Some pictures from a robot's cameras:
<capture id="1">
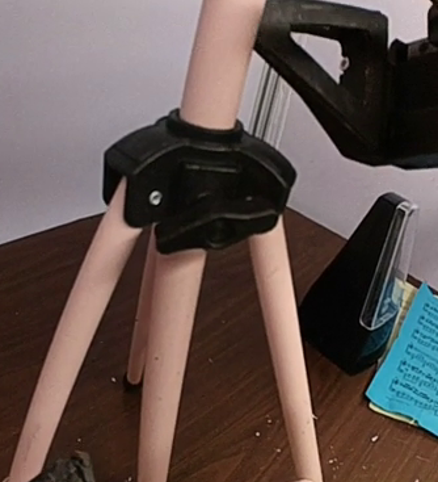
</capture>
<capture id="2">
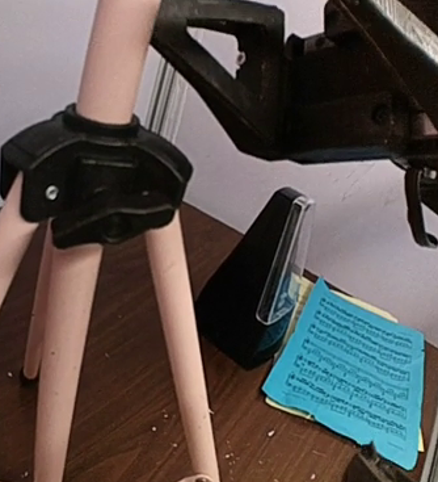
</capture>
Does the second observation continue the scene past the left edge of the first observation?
no
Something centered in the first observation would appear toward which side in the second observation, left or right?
left
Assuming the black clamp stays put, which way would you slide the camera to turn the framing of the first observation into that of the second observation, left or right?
right
